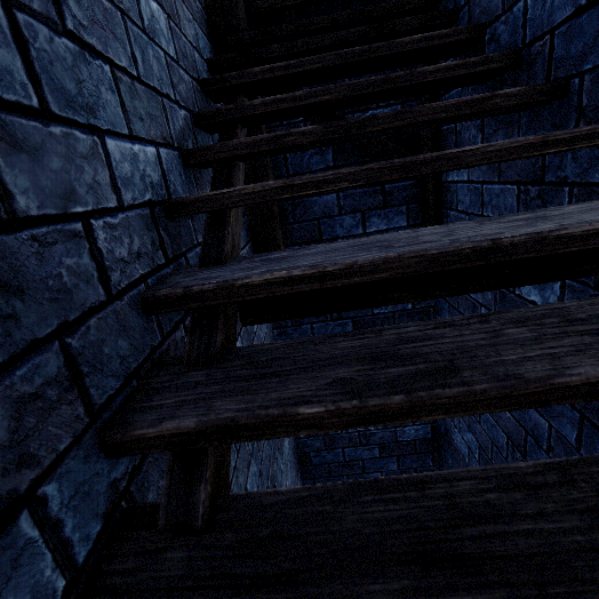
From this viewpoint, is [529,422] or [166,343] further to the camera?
[529,422]

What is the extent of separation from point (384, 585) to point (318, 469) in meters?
3.73

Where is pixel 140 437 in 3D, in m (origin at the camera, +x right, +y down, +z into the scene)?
(-0.31, 0.27, 0.70)

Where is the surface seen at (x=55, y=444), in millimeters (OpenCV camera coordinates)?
(-407, 242, 591)

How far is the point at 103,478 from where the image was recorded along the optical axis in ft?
2.28

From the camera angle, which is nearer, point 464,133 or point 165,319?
point 165,319

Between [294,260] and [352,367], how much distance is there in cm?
39

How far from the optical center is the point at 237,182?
1599mm

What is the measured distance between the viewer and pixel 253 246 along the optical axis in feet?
9.68

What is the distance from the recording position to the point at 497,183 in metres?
2.01

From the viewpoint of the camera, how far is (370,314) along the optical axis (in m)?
3.41

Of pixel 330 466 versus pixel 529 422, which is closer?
pixel 529 422

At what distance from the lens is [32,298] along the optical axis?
0.60 meters

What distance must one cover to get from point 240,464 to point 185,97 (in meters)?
1.70

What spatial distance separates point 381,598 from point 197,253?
1290 millimetres

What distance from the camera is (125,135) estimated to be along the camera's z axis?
1.03m

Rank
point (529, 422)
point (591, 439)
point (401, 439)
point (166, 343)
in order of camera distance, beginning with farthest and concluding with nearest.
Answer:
point (401, 439), point (529, 422), point (591, 439), point (166, 343)

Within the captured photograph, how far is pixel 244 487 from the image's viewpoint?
5.44 feet

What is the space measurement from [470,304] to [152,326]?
2.23m

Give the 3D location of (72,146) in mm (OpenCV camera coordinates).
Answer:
(-480, -321, 777)

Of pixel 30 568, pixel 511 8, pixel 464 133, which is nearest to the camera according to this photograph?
pixel 30 568

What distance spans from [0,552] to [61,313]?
14.5 inches

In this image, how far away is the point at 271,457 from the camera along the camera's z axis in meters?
2.42
